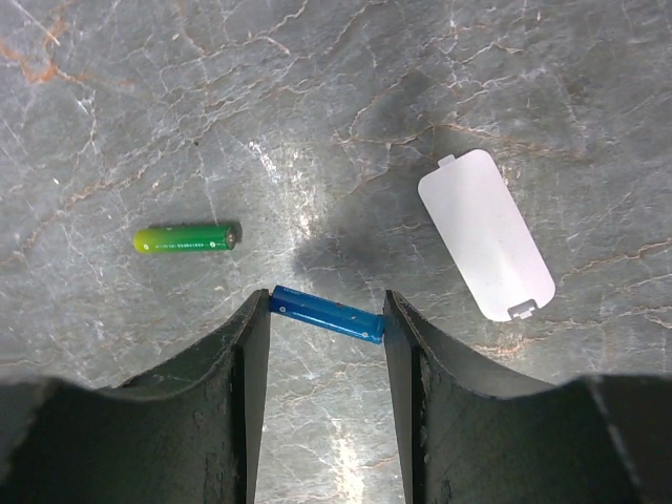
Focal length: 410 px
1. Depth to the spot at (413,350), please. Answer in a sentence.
The camera is separated from the spot at (413,350) by 9.8 cm.
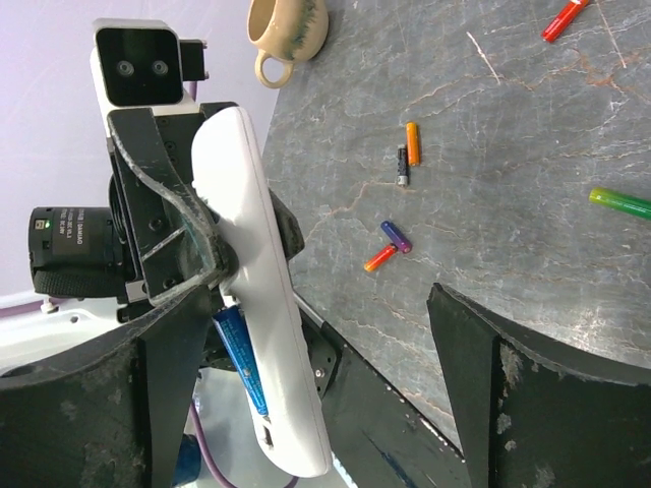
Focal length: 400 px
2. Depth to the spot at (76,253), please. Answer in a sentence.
The camera is separated from the spot at (76,253) by 24.9 cm.
